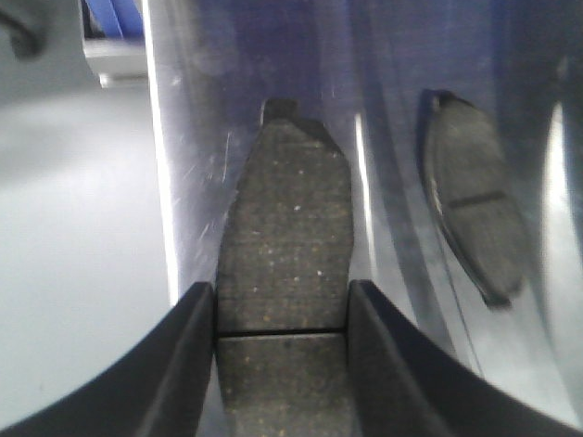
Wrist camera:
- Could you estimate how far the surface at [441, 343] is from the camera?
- Looks like 239 mm.
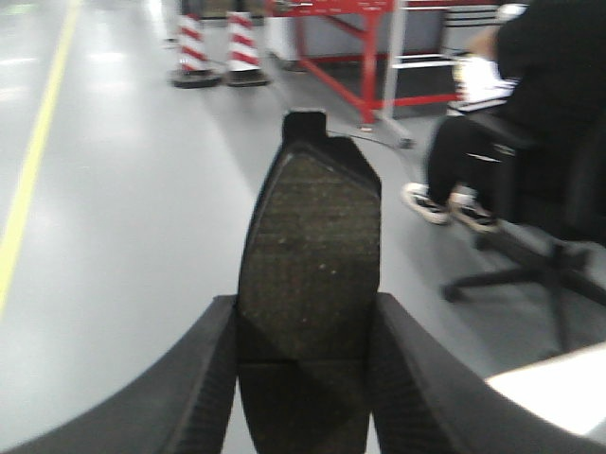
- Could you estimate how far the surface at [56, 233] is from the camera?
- Looks like 1898 mm.
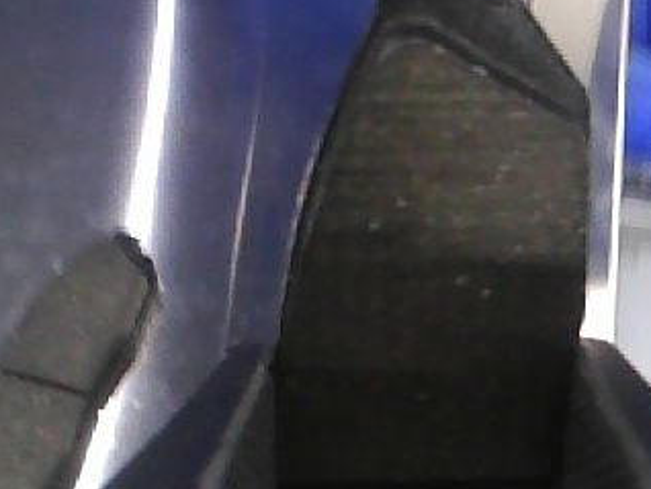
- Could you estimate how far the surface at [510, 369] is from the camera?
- Looks like 121 mm.
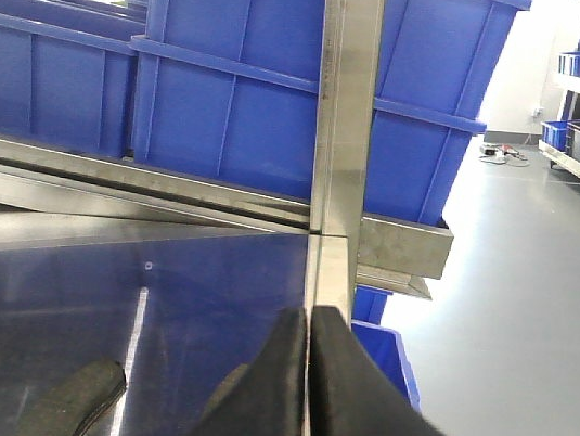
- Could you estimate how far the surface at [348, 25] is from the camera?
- Looks like 587 mm.
